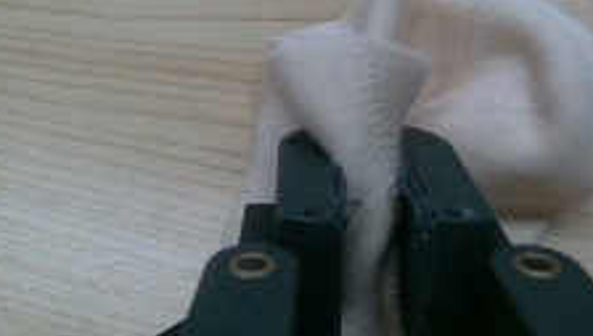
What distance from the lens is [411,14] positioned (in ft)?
0.368

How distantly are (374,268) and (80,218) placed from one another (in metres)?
0.066

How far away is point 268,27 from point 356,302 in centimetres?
7.9

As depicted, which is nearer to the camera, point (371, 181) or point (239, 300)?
point (239, 300)

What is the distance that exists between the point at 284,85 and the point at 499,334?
0.170 ft

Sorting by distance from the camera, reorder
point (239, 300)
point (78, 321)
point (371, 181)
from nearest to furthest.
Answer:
1. point (239, 300)
2. point (371, 181)
3. point (78, 321)

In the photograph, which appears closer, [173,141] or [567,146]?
[567,146]

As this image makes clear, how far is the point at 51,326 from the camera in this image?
10.9 cm

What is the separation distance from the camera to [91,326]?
109mm

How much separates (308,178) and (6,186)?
7.6cm

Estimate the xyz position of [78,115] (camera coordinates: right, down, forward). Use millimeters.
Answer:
(-49, -12, 131)

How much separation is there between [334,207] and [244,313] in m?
0.020

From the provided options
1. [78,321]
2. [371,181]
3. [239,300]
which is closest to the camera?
[239,300]

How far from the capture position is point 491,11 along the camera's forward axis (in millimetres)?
102

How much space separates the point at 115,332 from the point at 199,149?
40mm

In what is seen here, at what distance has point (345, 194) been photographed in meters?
0.084

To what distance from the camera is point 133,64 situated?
13.7 centimetres

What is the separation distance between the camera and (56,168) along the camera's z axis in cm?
12.5

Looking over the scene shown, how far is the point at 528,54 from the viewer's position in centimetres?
9.5

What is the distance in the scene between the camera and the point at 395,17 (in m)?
0.102

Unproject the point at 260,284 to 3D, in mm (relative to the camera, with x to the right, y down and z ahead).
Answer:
(-4, 13, 66)

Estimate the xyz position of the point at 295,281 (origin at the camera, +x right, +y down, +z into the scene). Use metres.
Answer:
(0.000, 0.013, 0.066)

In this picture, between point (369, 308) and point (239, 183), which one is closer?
point (369, 308)
